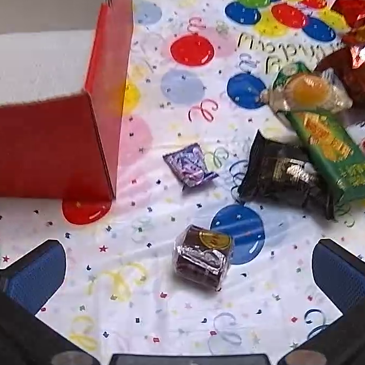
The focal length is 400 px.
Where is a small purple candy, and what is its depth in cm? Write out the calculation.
Location: (191, 165)
Edges: (174, 175), (204, 158)
Apparent size = sqrt((204 - 174)^2 + (175 - 158)^2) = 34 px
Physical size: about 2.7 cm
Depth = focal length * physical size / apparent size = 400 * 2.7 / 34 = 31.8 cm
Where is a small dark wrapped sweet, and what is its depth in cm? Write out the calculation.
Location: (203, 257)
Edges: (175, 246), (228, 266)
Apparent size = sqrt((228 - 175)^2 + (266 - 246)^2) = 57 px
Physical size: about 3.4 cm
Depth = focal length * physical size / apparent size = 400 * 3.4 / 57 = 23.9 cm
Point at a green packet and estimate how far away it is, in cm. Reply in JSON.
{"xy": [337, 150], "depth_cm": 27.0}
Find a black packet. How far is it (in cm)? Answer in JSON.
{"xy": [279, 172], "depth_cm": 27.3}
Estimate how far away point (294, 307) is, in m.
0.236
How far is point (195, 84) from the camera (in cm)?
35.3
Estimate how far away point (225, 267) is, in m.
0.231
